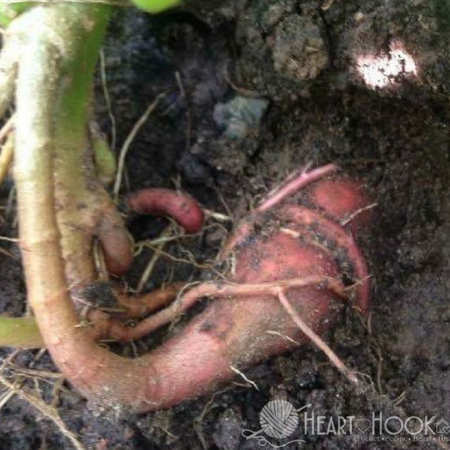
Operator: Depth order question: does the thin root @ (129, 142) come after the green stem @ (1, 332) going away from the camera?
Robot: yes
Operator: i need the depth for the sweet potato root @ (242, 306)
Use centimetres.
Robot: approx. 31.0 centimetres
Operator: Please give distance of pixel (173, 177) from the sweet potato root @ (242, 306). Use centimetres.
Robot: approx. 5.4 centimetres
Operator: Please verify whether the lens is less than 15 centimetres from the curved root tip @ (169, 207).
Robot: no
